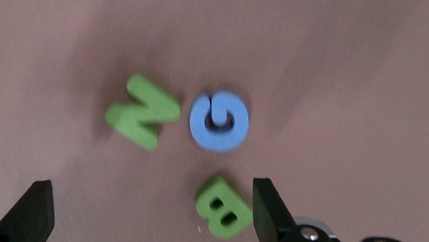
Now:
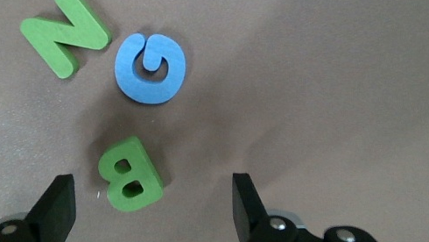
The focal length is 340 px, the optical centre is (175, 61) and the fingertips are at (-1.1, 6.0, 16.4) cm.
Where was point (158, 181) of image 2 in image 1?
[247, 207]
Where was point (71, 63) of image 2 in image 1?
[154, 136]
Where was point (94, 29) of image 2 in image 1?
[167, 104]
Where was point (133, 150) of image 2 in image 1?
[221, 189]
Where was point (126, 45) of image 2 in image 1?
[195, 109]
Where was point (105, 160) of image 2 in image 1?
[201, 203]
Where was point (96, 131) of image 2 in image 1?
[188, 184]
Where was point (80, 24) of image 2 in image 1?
[155, 102]
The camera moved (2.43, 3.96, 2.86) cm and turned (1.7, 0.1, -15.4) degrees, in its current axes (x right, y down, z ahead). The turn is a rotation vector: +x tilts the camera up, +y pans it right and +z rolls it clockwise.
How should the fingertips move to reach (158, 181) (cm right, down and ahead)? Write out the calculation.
In image 1: (247, 207)
Lens distortion: small
Without the rotation = (247, 207) rotated by (-1.7, -0.1, 15.4) degrees = (204, 233)
Disparity in y = 233 - 181 = 52 px
Pixels from centre = 233 - 61 = 172 px
Depth = (focal length × move down - pixels from centre × move ahead) / disparity = (340 × 3.96 - 172 × 2.86) / 52 = (1346.4 - 491.92) / 52 = 854.48 / 52 = 16.4 cm
Right of the camera = (x - centre x) × depth / focal length = (158 - 175) × 16.4 / 340 = -0.8 cm
Down from the camera = (y - centre y) × depth / focal length = (181 - 61) × 16.4 / 340 = 5.8 cm
From the fingertips = (right, down, depth) - fingertips = (-0.8, 5.8, 16.4) - (-1.1, 6.0, 16.4) = (0.3, -0.2, 0.0) cm
Is that point where the fingertips would close? yes
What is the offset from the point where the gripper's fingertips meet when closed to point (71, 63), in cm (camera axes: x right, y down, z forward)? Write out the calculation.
In image 1: (154, 136)
Lens distortion: small
Without the rotation = (154, 136) rotated by (-1.7, -0.1, 15.4) degrees = (133, 138)
Disparity in y = 138 - 63 = 75 px
Pixels from centre = 138 - 61 = 77 px
Depth = (focal length × move down - pixels from centre × move ahead) / disparity = (340 × 3.96 - 77 × 2.86) / 75 = (1346.4 - 220.22) / 75 = 1126.18 / 75 = 15.0 cm
Right of the camera = (x - centre x) × depth / focal length = (71 - 175) × 15.0 / 340 = -4.6 cm
Down from the camera = (y - centre y) × depth / focal length = (63 - 61) × 15.0 / 340 = 0.1 cm
From the fingertips = (right, down, depth) - fingertips = (-4.6, 0.1, 15.0) - (-1.1, 6.0, 16.4) = (-3.5, -5.9, -1.4) cm
Is that point where the fingertips would close? no
